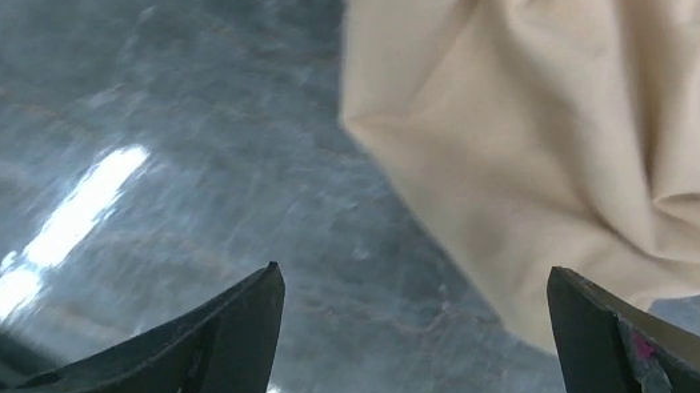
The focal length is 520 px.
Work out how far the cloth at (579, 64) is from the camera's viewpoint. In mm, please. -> 140
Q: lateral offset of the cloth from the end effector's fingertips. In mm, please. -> right 45
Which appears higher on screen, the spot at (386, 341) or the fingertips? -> the fingertips
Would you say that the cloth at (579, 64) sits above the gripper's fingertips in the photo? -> yes
